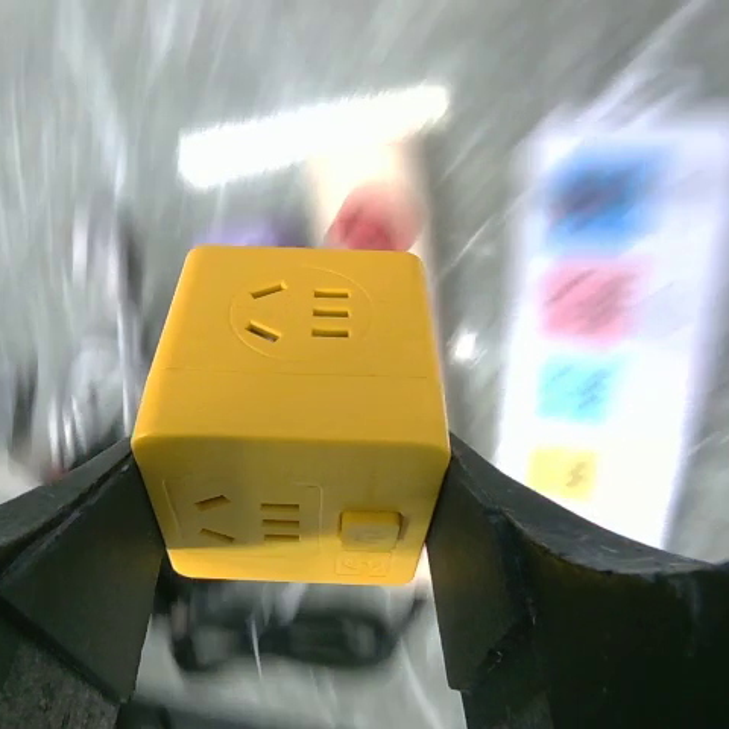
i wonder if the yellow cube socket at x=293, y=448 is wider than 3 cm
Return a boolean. True
